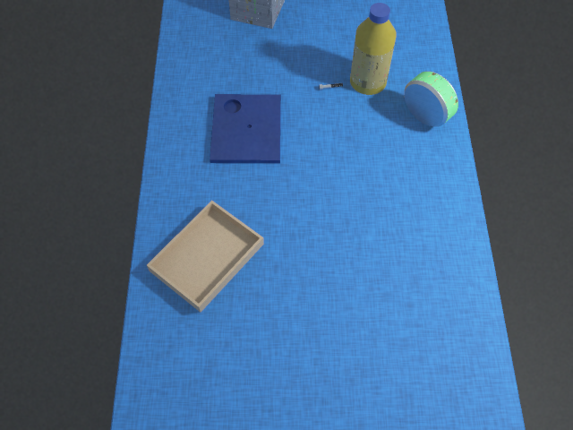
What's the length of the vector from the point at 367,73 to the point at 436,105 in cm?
12.4
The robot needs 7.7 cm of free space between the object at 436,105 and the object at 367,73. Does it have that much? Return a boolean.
false
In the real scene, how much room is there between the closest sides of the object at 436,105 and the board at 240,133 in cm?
19.9
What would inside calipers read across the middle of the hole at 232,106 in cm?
2.9
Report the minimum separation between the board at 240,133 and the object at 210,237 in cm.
7.9
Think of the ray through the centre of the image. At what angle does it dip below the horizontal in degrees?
60
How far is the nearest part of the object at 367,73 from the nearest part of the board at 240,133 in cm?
12.1
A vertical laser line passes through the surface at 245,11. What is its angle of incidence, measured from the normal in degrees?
90
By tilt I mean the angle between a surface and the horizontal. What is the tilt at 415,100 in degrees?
90
